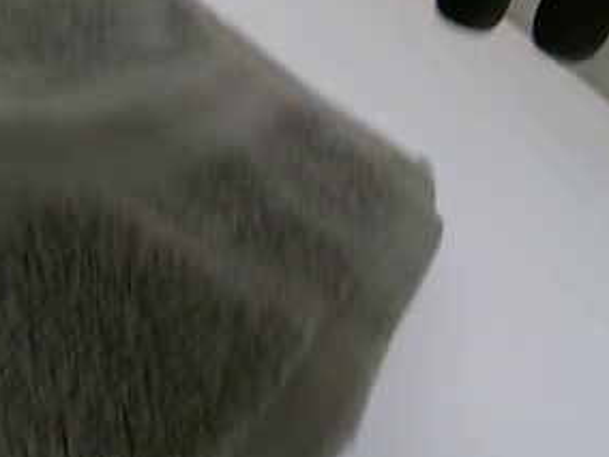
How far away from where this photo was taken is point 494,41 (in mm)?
569

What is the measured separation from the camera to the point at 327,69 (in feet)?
1.397

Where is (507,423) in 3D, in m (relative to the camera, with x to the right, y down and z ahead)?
(0.073, 0.071, 0.314)

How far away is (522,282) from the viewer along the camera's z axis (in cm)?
38.5

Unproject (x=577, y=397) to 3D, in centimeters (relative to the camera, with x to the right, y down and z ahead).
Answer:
(10.9, 6.8, 34.9)

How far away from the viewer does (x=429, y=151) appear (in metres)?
0.424

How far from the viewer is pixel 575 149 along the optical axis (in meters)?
0.523

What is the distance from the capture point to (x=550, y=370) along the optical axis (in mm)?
350

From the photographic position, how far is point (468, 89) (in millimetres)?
499

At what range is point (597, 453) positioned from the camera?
331 mm

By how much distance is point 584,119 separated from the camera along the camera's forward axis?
0.563 m
